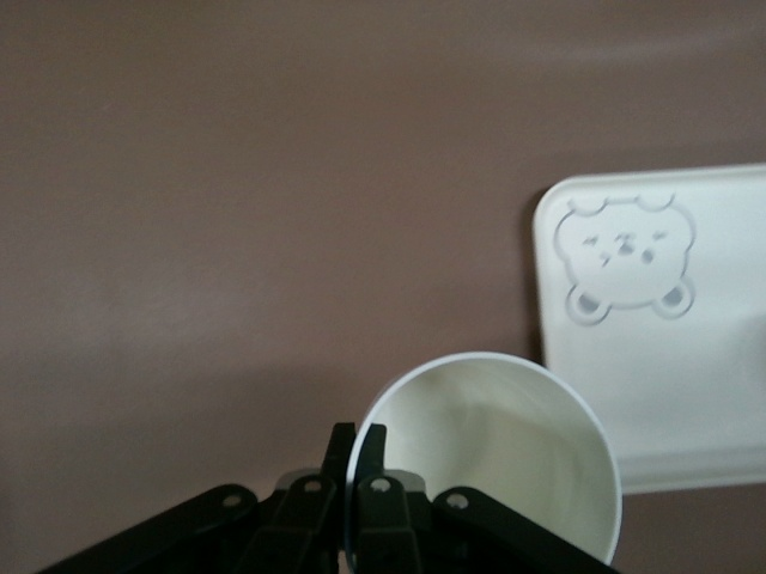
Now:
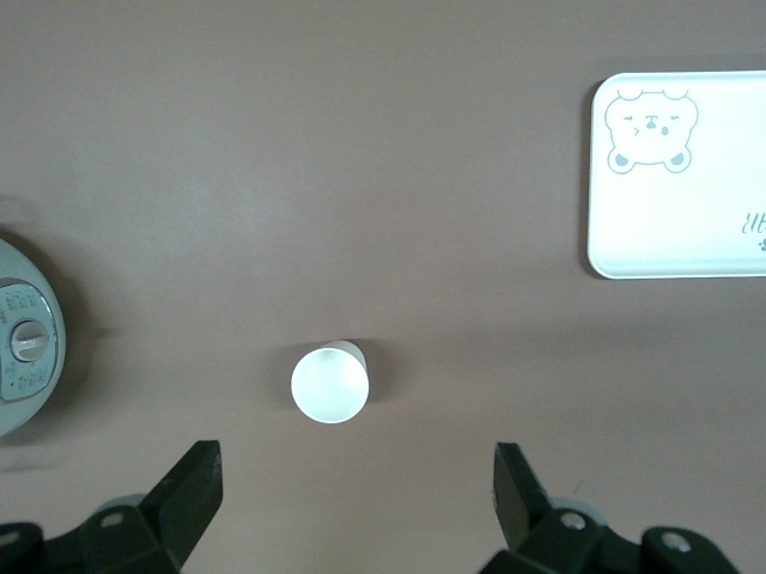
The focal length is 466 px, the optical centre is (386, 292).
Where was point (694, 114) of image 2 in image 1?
[689, 229]
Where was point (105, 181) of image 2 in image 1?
out of view
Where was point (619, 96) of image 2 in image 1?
[572, 210]
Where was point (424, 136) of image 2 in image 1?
[278, 287]
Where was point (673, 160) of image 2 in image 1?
[666, 300]
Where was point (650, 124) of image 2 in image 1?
[624, 249]
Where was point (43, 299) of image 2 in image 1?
out of view
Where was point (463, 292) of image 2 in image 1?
hidden
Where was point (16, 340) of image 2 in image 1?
out of view
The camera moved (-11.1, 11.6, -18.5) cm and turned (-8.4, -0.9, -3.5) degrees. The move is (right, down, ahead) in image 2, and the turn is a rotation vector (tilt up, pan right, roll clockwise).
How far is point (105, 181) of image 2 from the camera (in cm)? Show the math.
In image 1: out of view, so can't triangulate
Depth: about 51.6 cm
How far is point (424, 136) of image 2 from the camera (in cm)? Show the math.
In image 1: (278, 287)
Lens distortion: small
Corrected for the turn = (278, 287) rotated by (8.4, 0.9, 3.5) degrees = (287, 212)
Disparity in x = 287 - 424 = -137 px
Pixels from centre = 287 - 386 = -99 px
Depth = (focal length * move right - pixels from centre * move ahead) / disparity = (466 * (-11.1) - (-99) * (-18.5)) / (-137) = (-5172.6 - 1831.5) / (-137) = -7004.1 / (-137) = 51.1 cm
